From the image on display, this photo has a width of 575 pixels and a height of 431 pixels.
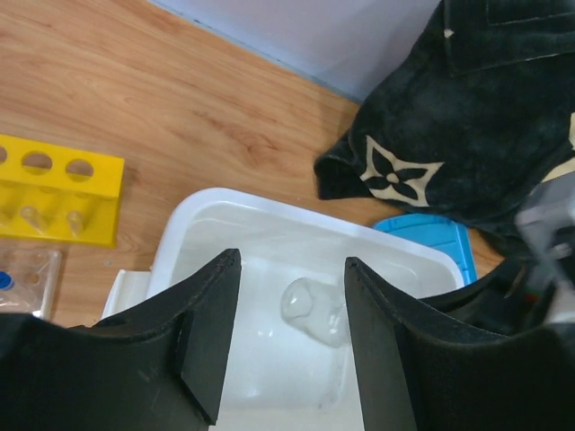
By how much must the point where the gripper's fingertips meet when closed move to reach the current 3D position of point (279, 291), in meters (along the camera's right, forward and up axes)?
(-0.017, 0.331, -0.081)

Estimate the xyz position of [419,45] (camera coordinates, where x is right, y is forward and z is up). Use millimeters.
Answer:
(154, 425, 212)

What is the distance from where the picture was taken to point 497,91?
39.0 centimetres

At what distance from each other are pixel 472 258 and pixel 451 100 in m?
0.350

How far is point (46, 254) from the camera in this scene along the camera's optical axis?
36.1 centimetres

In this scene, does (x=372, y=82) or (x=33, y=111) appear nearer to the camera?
(x=33, y=111)

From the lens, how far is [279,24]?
49.9cm

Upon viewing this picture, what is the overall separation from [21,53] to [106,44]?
90mm

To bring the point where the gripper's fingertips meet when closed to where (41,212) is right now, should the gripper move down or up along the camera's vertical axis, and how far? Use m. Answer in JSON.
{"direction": "up", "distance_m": 0.025}

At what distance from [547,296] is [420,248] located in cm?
20.5

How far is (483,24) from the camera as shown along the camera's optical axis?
358 mm

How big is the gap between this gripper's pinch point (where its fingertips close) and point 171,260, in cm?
13.5

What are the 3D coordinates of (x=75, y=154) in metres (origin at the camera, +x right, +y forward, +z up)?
(-0.195, 0.311, 0.057)

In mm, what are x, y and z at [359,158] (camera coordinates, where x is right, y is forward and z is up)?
(104, 547, 94)

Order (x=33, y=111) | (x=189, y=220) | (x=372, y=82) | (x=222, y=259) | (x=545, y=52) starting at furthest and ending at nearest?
1. (x=372, y=82)
2. (x=33, y=111)
3. (x=545, y=52)
4. (x=189, y=220)
5. (x=222, y=259)

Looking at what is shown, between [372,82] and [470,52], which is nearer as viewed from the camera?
[470,52]

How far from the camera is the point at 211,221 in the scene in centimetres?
32.5

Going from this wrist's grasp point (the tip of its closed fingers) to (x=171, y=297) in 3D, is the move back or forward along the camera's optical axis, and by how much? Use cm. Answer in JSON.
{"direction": "back", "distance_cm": 5.5}

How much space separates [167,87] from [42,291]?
0.283 m

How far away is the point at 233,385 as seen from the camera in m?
0.428

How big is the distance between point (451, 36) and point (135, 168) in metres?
0.388

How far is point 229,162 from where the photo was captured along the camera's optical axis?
48.2cm

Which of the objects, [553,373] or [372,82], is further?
[372,82]

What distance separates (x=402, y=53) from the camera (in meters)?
0.524

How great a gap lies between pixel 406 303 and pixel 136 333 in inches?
2.62

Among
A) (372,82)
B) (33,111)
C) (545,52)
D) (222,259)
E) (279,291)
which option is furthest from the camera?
(372,82)

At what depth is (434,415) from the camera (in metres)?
0.060
